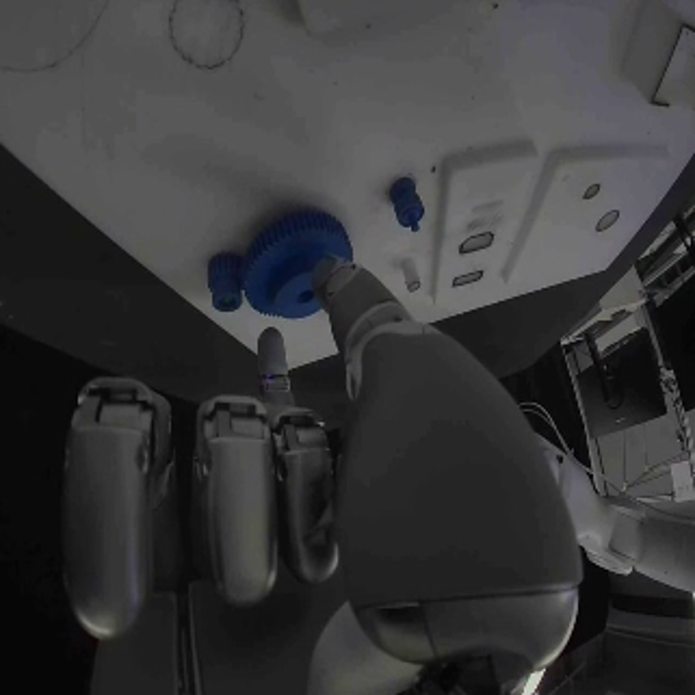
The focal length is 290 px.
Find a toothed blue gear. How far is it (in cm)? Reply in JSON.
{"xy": [280, 263], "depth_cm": 13.8}
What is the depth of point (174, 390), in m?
0.277
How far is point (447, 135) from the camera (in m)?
0.108
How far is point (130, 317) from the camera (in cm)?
16.8
